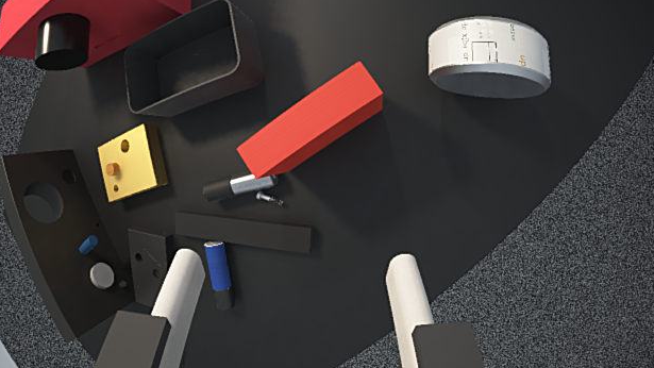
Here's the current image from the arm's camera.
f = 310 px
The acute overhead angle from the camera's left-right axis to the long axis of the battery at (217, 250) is 85°.
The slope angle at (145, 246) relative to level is 0°.
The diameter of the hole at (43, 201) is 52 mm.
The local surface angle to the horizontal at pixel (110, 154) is 0°.
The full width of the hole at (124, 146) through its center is 14 mm.
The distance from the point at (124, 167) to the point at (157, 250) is 92 mm.
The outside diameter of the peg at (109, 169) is 13 mm.
